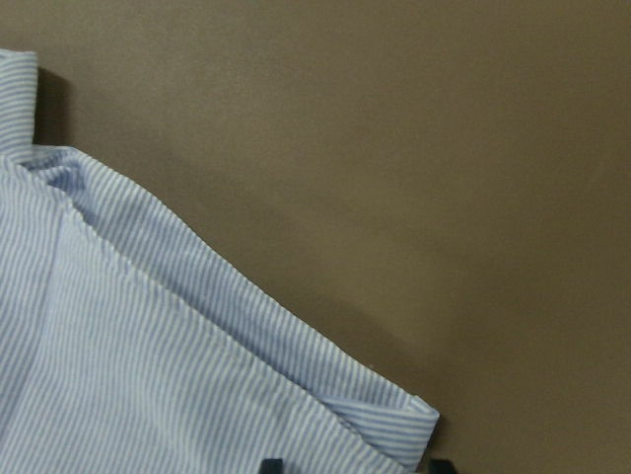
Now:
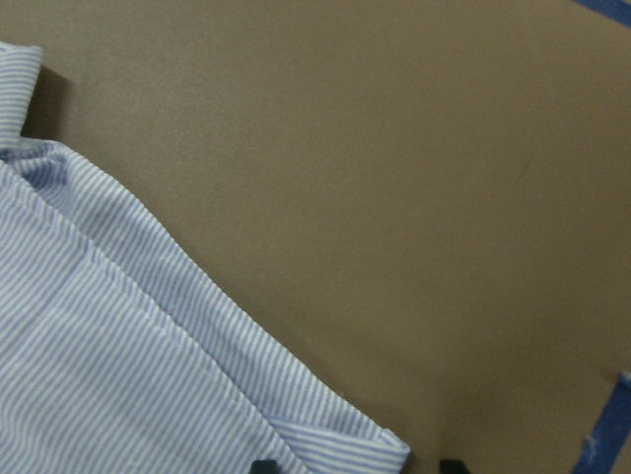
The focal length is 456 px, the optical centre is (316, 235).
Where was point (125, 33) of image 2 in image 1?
[199, 27]
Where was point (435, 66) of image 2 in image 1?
[551, 36]
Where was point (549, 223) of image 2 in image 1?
out of view
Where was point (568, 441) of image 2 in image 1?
out of view
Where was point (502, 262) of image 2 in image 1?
out of view
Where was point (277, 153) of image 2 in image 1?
[380, 152]
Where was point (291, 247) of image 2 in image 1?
[405, 253]
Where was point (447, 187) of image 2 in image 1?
[571, 177]
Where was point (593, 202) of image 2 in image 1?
out of view
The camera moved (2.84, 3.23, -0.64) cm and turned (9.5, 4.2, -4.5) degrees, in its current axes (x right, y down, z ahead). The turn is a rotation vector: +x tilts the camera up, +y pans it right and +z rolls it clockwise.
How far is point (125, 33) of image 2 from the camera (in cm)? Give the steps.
Same point in image 1: (199, 27)
Lens distortion: small
Corrected for the turn = (199, 27) rotated by (-9.5, -4.2, 4.5) degrees = (184, 100)
Parallax in y = 100 - 33 = 67 px
Pixels from centre = 100 - 235 = -135 px
Depth = (focal length × move down - pixels from centre × move ahead) / parallax = (456 × 3.23 - (-135) × (-0.64)) / 67 = (1472.88 - 86.4) / 67 = 1386.48 / 67 = 20.7 cm
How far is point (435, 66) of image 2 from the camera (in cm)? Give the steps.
Same point in image 1: (551, 36)
Lens distortion: small
Corrected for the turn = (551, 36) rotated by (-9.5, -4.2, 4.5) degrees = (510, 141)
Parallax in x = 510 - 435 = 75 px
Pixels from centre = 510 - 316 = 194 px
Depth = (focal length × move right - pixels from centre × move ahead) / parallax = (456 × 2.84 - 194 × (-0.64)) / 75 = (1295.04 - (-124.16)) / 75 = 1419.2 / 75 = 18.9 cm
